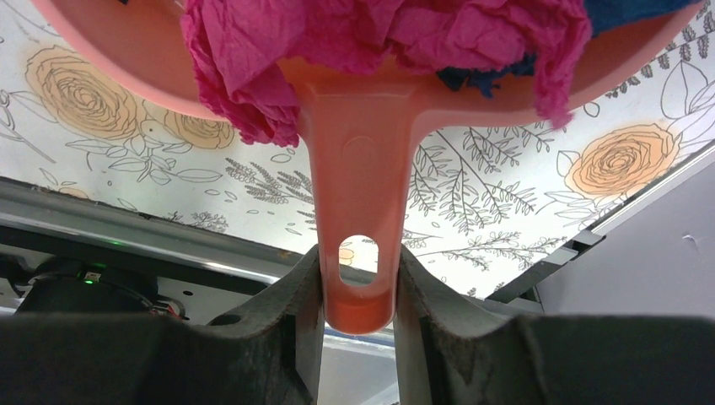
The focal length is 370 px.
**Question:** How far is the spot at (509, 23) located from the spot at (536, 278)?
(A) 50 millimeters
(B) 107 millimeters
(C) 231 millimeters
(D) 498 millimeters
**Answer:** C

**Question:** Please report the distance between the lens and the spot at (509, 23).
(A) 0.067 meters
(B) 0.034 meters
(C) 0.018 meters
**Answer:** A

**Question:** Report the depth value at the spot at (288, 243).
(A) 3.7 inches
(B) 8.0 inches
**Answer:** B

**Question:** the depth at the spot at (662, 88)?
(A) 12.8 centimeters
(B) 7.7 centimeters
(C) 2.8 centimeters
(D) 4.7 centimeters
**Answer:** A

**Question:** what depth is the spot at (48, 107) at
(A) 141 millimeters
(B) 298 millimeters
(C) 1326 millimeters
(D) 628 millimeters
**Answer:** A

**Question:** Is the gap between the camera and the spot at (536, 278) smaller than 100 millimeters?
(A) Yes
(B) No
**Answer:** B

